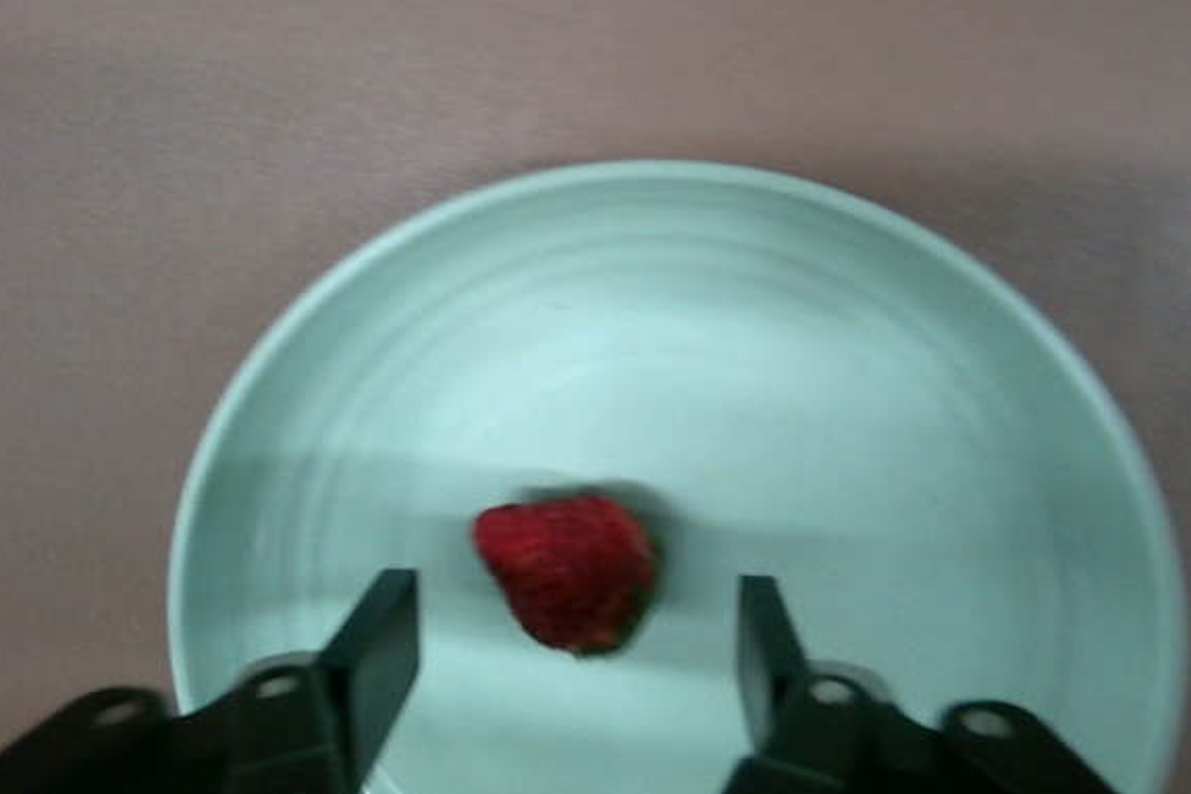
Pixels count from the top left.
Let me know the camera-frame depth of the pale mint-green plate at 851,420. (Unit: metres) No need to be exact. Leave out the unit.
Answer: 0.17
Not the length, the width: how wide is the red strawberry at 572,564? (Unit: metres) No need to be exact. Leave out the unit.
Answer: 0.03
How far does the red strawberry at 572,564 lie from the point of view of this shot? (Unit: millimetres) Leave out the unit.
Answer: 165
